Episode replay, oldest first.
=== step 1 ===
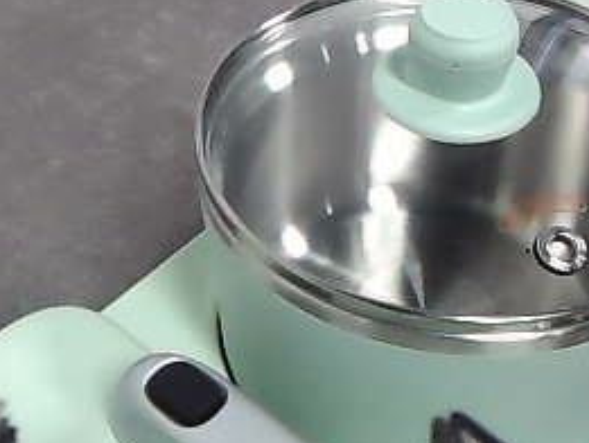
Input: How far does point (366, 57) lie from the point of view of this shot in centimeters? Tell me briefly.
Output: The camera sees point (366, 57) at a depth of 34.6 cm.
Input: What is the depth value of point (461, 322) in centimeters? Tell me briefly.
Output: Measured from the camera, point (461, 322) is 26.7 cm away.
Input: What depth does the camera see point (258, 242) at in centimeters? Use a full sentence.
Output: From where the picture was taken, point (258, 242) is about 28.8 cm away.
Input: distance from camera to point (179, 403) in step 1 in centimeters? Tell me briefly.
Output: The scene depth at point (179, 403) in step 1 is 27.7 cm.
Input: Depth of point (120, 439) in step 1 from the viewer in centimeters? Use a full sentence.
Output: Point (120, 439) in step 1 has a depth from the camera of 31.0 cm.
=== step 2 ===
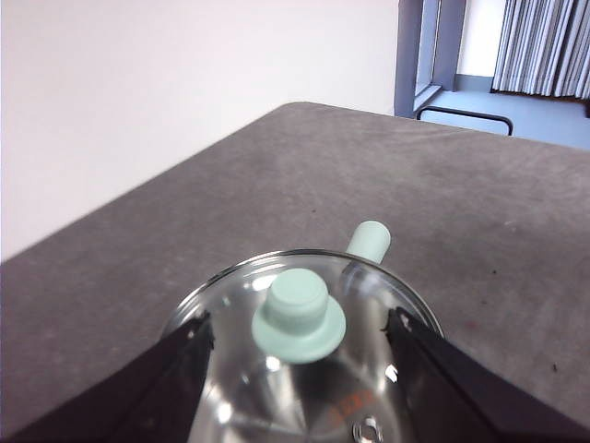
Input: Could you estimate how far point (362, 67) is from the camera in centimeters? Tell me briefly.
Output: The camera is separated from point (362, 67) by 120.4 cm.
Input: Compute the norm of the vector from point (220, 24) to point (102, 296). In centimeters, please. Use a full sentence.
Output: Taking depth into account, point (220, 24) and point (102, 296) are 50.8 cm apart.
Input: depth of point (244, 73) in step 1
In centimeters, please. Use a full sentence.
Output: From the lens, point (244, 73) in step 1 is about 33.3 cm away.
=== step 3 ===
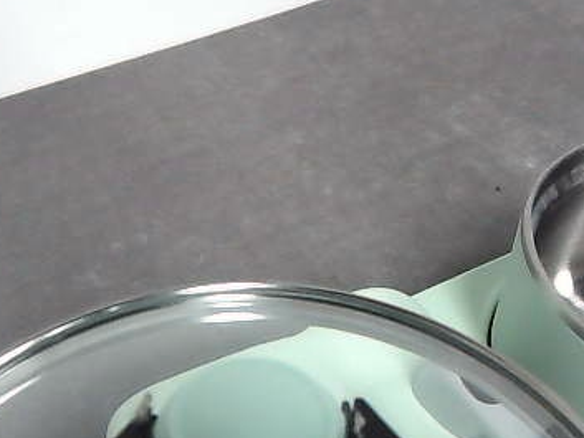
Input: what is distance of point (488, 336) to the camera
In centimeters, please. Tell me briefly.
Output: In camera coordinates, point (488, 336) has a depth of 40.2 cm.
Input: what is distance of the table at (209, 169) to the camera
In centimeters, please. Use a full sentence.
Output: The range from the camera to the table at (209, 169) is 57.4 cm.
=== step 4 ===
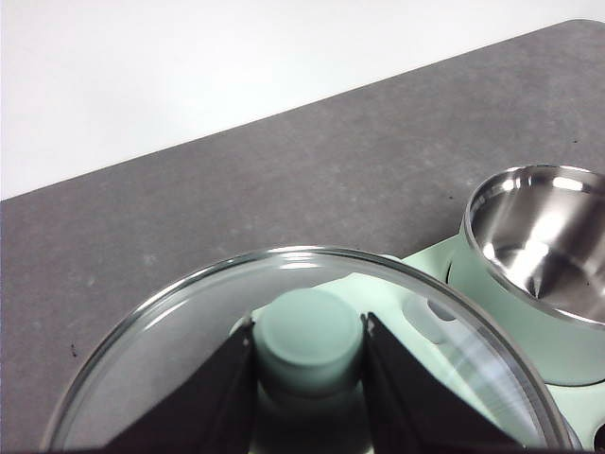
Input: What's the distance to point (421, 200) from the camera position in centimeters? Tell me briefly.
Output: From the lens, point (421, 200) is about 54.6 cm away.
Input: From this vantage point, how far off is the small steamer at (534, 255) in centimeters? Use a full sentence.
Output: Along the camera's viewing axis, the small steamer at (534, 255) is 39.5 cm out.
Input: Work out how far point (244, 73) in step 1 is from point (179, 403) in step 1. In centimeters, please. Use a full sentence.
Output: The real-world distance between point (244, 73) in step 1 and point (179, 403) in step 1 is approximately 11.4 cm.
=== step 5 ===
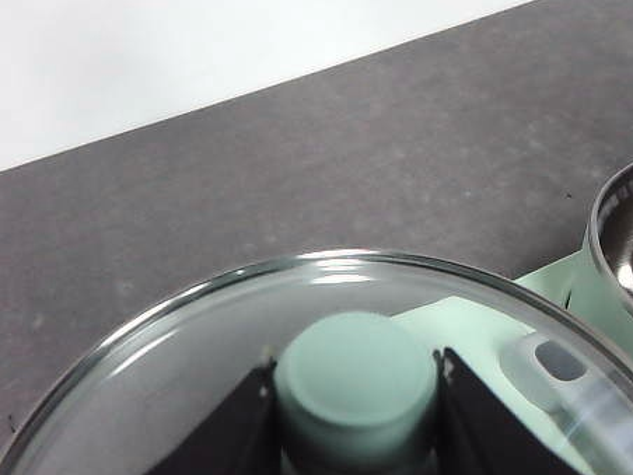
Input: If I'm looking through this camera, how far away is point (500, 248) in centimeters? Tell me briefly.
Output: The camera's distance to point (500, 248) comes out to 50.3 cm.
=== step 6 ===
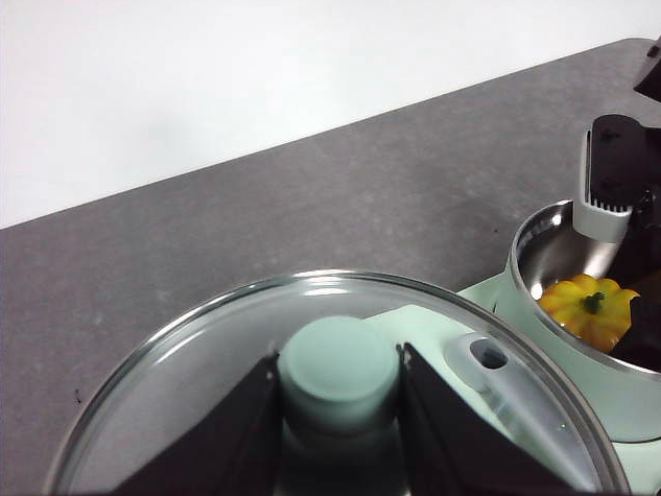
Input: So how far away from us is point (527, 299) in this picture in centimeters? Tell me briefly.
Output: Along the camera's viewing axis, point (527, 299) is 30.6 cm out.
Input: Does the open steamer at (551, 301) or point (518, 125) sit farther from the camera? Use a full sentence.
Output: Of the open steamer at (551, 301) and point (518, 125), the camera is farther from point (518, 125).
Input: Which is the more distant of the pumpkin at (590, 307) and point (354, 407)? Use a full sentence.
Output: For the pumpkin at (590, 307) versus point (354, 407), the deeper object is the pumpkin at (590, 307).
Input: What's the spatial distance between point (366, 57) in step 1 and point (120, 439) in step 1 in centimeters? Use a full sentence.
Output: The segment joining point (366, 57) in step 1 and point (120, 439) in step 1 has a length of 14.8 cm.
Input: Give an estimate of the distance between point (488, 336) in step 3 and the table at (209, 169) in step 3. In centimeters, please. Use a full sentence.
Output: The distance separating point (488, 336) in step 3 and the table at (209, 169) in step 3 is roughly 26.0 cm.
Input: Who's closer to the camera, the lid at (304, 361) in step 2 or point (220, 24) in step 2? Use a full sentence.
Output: Checking the lid at (304, 361) in step 2 against point (220, 24) in step 2, the one with less depth is the lid at (304, 361) in step 2.
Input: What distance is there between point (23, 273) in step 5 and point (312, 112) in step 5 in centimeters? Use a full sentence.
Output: The actual distance between point (23, 273) in step 5 and point (312, 112) in step 5 is close to 30.7 cm.
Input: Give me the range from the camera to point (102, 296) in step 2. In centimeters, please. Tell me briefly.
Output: Point (102, 296) in step 2 sits 47.9 cm from the camera.
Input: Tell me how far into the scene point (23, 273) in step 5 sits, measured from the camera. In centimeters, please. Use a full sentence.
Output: As far as I can tell, point (23, 273) in step 5 is 53.5 cm from the camera.
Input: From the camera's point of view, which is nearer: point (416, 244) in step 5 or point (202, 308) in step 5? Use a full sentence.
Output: Checking point (416, 244) in step 5 against point (202, 308) in step 5, the one with less depth is point (202, 308) in step 5.
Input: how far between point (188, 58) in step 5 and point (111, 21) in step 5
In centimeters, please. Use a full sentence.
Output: distance from point (188, 58) in step 5 to point (111, 21) in step 5 is roughly 8.0 cm
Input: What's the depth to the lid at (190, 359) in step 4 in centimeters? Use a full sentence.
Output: The z-distance from the camera to the lid at (190, 359) in step 4 is 15.8 cm.
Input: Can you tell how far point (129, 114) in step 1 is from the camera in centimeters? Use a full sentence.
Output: Measured from the camera, point (129, 114) in step 1 is 55.2 cm away.
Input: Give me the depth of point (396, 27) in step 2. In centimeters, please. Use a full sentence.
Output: From where the picture was taken, point (396, 27) in step 2 is about 130.9 cm away.
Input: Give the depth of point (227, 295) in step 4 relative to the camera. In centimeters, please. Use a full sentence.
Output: Along the camera's viewing axis, point (227, 295) in step 4 is 17.6 cm out.
